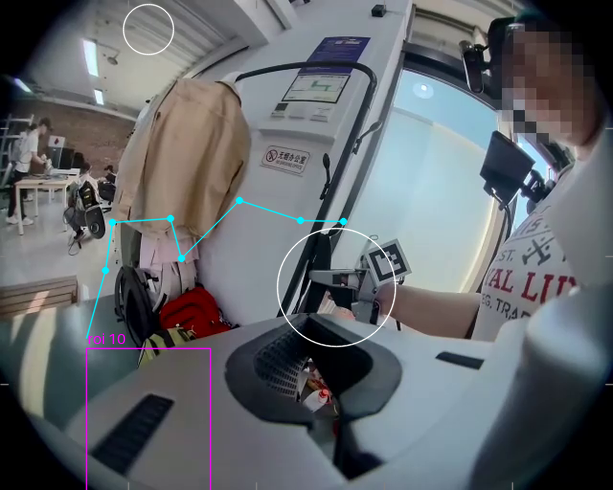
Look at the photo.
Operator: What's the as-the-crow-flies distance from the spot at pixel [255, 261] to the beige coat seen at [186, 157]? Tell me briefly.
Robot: Around 57.7 centimeters, point to point.
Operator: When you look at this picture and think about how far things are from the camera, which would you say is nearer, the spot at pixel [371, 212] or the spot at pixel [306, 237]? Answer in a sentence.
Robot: It's the spot at pixel [306, 237].
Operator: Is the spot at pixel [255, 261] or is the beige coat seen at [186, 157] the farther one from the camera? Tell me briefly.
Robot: The spot at pixel [255, 261], by depth.
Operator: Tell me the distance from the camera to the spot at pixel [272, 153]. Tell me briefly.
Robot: Around 65.3 centimeters.
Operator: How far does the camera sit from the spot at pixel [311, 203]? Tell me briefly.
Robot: About 59.1 centimeters from the camera.
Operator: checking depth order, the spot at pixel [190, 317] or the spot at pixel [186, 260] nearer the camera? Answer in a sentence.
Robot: The spot at pixel [190, 317] is in front.
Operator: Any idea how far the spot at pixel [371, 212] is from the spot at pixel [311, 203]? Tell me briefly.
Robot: Looks like 43.3 centimeters.
